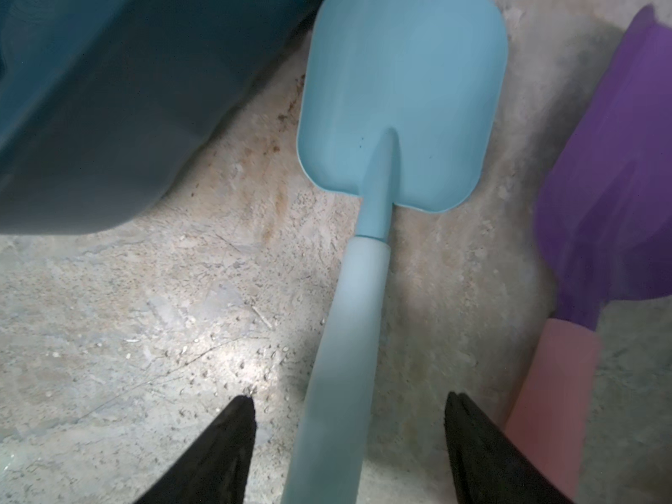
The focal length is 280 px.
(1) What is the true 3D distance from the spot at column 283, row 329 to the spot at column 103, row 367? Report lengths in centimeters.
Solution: Approximately 7.7 cm
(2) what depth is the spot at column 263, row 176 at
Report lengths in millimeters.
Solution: Approximately 119 mm
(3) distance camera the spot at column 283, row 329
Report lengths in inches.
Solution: Approximately 4.6 in
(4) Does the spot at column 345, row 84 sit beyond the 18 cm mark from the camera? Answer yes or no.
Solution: No
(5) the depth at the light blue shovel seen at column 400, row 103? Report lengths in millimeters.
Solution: Approximately 116 mm
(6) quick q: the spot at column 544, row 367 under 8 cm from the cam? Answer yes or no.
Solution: No
